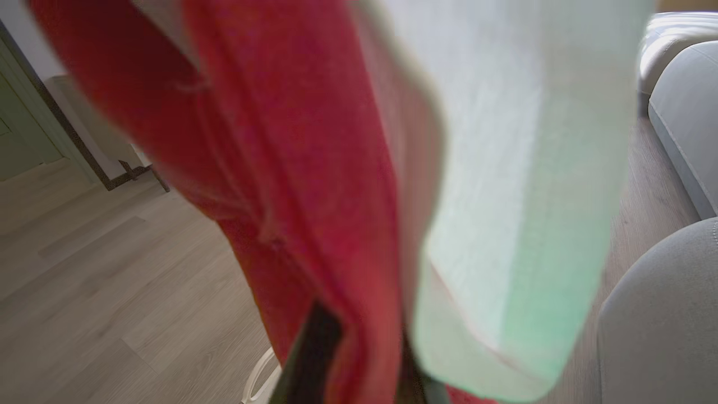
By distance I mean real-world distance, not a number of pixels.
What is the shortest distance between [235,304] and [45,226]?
104.8cm

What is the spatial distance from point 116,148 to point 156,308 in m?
0.826

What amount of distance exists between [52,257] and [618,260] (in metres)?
1.666

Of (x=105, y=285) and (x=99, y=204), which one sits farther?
(x=99, y=204)

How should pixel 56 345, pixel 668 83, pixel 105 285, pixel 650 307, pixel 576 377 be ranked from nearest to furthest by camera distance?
pixel 650 307, pixel 576 377, pixel 56 345, pixel 105 285, pixel 668 83

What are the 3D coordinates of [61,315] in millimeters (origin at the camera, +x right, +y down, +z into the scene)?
(-790, 301, 707)

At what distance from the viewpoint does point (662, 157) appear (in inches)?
37.17

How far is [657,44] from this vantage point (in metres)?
1.141

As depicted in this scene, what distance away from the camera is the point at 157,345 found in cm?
60.4

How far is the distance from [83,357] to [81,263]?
1.340ft

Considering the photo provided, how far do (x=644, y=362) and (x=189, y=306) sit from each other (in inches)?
33.20

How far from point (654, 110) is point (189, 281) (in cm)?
175.0

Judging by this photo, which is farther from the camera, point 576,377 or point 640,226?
point 640,226

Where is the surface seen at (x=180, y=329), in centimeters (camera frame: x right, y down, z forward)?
(-40.9, 29.2, 63.3)

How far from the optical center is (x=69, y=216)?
1119 millimetres

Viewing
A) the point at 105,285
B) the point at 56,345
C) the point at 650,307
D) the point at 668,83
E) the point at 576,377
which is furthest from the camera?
the point at 668,83

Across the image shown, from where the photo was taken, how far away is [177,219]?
996 millimetres

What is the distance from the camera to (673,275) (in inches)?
12.81

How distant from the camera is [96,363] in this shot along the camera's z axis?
1.922 ft

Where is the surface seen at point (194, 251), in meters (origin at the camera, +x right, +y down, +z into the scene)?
(-0.502, 0.151, 0.849)

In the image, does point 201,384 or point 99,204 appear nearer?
point 201,384

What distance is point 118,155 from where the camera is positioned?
1.151 meters

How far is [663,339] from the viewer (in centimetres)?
30.3
